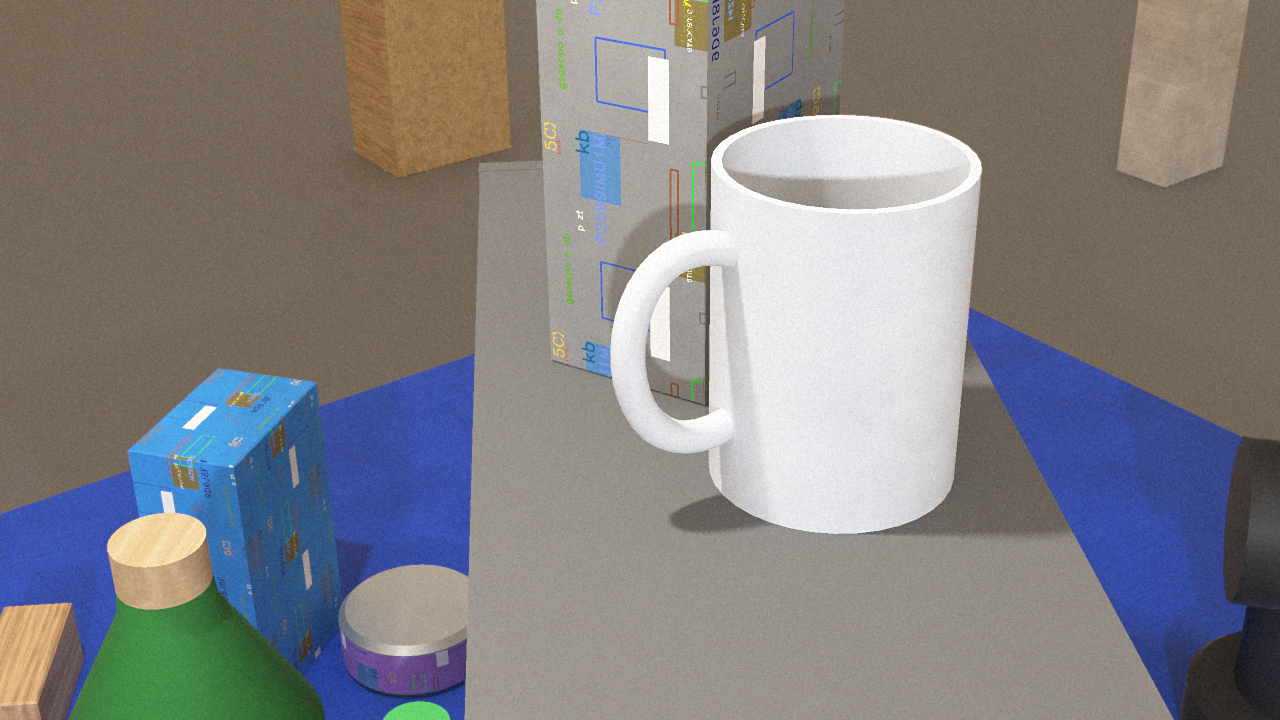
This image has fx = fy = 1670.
[INFO] the box @ x=253, y=501 depth: 86.6 centimetres
[INFO] nearer of the spot at pixel x=797, y=223 and the spot at pixel x=165, y=348: The spot at pixel x=797, y=223
[INFO] lens-to-mug @ x=822, y=321 distance: 46.2 centimetres
[INFO] sensor-to-can @ x=407, y=630 distance: 93.0 centimetres
[INFO] depth of the spot at pixel x=933, y=706: 42.5 centimetres
[INFO] the spot at pixel x=253, y=164 or the spot at pixel x=764, y=57 farther away: The spot at pixel x=253, y=164
